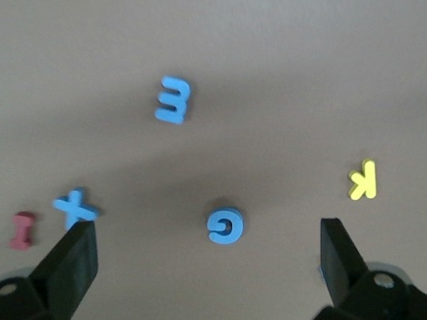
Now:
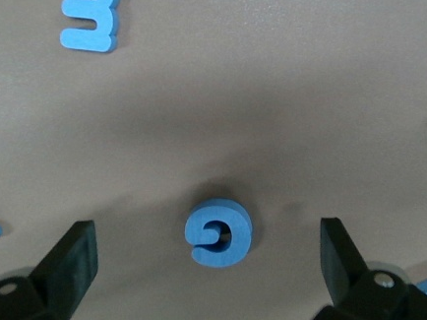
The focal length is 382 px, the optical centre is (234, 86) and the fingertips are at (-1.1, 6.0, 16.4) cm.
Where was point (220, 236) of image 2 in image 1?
[226, 227]
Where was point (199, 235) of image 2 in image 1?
[214, 226]
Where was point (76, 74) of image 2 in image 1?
[160, 133]
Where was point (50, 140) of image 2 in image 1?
[137, 166]
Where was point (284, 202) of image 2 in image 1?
[262, 212]
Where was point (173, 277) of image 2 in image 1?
[196, 247]
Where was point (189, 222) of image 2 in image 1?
[210, 218]
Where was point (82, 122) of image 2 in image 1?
[157, 159]
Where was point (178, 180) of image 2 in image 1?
[206, 194]
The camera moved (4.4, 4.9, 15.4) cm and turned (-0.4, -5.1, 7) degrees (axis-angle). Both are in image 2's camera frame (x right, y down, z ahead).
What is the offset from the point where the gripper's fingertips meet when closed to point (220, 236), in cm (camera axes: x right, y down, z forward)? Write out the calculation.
In image 1: (226, 227)
Lens distortion: small
Corrected for the turn = (226, 227) rotated by (0.4, 5.1, -7) degrees = (277, 222)
Disparity in x = 277 - 220 = 57 px
Pixels from centre = 277 - 234 = 43 px
Depth = (focal length * move right - pixels from centre * move ahead) / disparity = (382 * 4.4 - 43 * 15.4) / 57 = (1680.8 - 662.2) / 57 = 1018.6 / 57 = 17.9 cm
Right of the camera = (x - centre x) * depth / focal length = (220 - 234) * 17.9 / 382 = -0.7 cm
Down from the camera = (y - centre y) * depth / focal length = (236 - 86) * 17.9 / 382 = 7.0 cm
From the fingertips = (right, down, depth) - fingertips = (-0.7, 7.0, 17.9) - (-1.1, 6.0, 16.4) = (0.4, 1.0, 1.5) cm
Between the fingers? maybe
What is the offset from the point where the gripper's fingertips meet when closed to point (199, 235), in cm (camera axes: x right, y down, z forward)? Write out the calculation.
In image 1: (214, 226)
Lens distortion: small
Corrected for the turn = (214, 226) rotated by (0.4, 5.1, -7) degrees = (265, 222)
Disparity in x = 265 - 199 = 66 px
Pixels from centre = 265 - 234 = 31 px
Depth = (focal length * move right - pixels from centre * move ahead) / disparity = (382 * 4.4 - 31 * 15.4) / 66 = (1680.8 - 477.4) / 66 = 1203.4 / 66 = 18.2 cm
Right of the camera = (x - centre x) * depth / focal length = (199 - 234) * 18.2 / 382 = -1.7 cm
Down from the camera = (y - centre y) * depth / focal length = (235 - 86) * 18.2 / 382 = 7.1 cm
From the fingertips = (right, down, depth) - fingertips = (-1.7, 7.1, 18.2) - (-1.1, 6.0, 16.4) = (-0.6, 1.1, 1.8) cm
Between the fingers? no
